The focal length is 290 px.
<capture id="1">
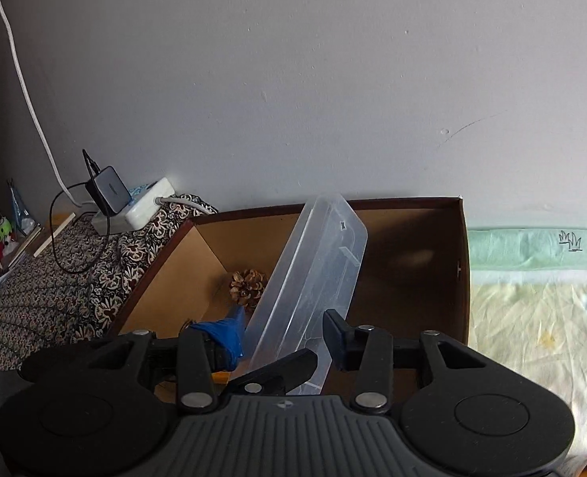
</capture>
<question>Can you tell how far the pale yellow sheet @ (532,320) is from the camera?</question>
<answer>Approximately 21.5 centimeters.</answer>
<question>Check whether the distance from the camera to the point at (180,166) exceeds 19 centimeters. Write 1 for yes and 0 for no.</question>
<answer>1</answer>
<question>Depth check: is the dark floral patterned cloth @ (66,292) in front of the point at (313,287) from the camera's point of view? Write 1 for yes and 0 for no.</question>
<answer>0</answer>
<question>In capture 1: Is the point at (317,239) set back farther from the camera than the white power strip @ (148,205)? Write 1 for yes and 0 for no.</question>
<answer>0</answer>
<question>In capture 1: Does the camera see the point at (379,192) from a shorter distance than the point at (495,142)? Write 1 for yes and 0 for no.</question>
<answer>0</answer>
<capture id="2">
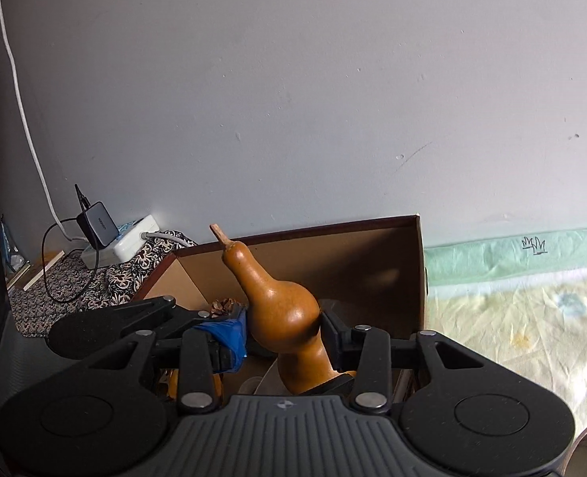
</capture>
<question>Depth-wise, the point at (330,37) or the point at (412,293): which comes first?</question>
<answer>The point at (330,37).</answer>
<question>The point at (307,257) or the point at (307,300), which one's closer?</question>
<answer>The point at (307,300).</answer>
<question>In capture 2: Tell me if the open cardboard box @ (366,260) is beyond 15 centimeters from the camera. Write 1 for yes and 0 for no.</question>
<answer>1</answer>
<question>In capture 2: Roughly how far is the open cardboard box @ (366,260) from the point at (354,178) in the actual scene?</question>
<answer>Approximately 8.7 centimeters.</answer>
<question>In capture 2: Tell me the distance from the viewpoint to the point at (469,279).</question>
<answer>Approximately 28.5 centimeters.</answer>
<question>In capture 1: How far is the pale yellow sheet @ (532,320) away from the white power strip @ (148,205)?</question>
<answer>Approximately 48.6 centimeters.</answer>
